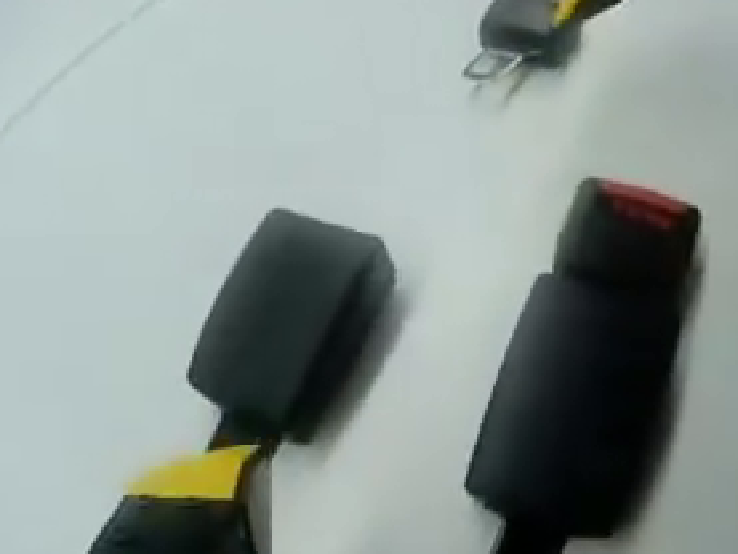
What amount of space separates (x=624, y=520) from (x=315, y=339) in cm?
11.2

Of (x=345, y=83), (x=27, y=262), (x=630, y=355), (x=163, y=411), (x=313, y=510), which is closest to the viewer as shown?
(x=630, y=355)

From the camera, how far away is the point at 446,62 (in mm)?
305

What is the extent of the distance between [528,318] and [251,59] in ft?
0.857

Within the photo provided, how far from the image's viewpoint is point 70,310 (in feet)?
0.785

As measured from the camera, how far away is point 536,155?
249 mm

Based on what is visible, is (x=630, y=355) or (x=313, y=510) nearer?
(x=630, y=355)

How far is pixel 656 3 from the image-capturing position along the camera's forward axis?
321 millimetres

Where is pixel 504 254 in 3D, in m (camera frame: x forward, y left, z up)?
(0.219, -0.054, 0.009)

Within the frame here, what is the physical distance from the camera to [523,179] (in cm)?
24.1

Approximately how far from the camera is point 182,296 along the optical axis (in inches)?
9.20

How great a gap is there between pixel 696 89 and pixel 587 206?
0.473 feet

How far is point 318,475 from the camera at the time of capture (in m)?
0.180

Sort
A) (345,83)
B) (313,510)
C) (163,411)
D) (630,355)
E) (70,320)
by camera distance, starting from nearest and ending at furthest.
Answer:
(630,355) → (313,510) → (163,411) → (70,320) → (345,83)

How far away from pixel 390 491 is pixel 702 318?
129 millimetres

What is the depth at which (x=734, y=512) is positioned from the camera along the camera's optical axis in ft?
0.463

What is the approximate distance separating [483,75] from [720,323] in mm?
183

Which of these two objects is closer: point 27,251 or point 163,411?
point 163,411

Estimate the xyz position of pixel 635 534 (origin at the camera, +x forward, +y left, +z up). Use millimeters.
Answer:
(147, -75, -83)

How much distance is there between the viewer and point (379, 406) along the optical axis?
19.1 centimetres

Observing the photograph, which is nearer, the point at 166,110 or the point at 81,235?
the point at 81,235

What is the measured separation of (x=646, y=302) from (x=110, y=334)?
21.1 cm

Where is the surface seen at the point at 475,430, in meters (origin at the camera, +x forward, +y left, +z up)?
(0.180, -0.033, -0.051)
